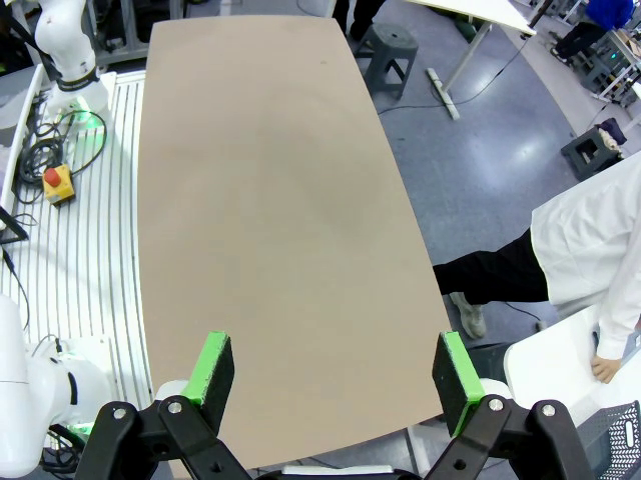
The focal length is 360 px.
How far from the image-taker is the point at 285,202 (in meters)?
0.748

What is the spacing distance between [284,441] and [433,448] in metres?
1.188

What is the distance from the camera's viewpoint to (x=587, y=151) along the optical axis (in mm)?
2439

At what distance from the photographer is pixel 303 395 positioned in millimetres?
611

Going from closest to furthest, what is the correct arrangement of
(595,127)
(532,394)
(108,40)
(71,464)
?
(71,464) → (532,394) → (108,40) → (595,127)

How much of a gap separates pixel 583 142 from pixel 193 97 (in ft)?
9.717

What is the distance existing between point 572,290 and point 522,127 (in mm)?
2145

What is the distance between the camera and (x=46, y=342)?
0.638 metres

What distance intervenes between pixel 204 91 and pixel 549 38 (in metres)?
4.976

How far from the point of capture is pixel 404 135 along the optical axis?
7.007ft

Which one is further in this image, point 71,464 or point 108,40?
point 108,40

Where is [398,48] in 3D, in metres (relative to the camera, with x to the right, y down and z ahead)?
(0.437, -1.158, 1.851)

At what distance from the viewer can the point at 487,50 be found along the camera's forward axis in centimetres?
287.3

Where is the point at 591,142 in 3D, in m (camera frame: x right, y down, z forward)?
(2.214, -0.871, 2.309)

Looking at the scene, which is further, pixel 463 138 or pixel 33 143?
pixel 463 138

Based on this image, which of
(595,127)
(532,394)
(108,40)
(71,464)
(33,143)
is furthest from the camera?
(595,127)

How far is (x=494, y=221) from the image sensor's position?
6.717ft

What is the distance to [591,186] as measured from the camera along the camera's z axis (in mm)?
813

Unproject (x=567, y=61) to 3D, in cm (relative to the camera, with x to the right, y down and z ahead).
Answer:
(307.6, -234.9, 336.5)

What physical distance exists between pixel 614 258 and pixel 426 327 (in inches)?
23.34

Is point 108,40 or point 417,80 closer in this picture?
point 108,40

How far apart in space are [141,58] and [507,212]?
2.504m

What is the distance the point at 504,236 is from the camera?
2.025 metres
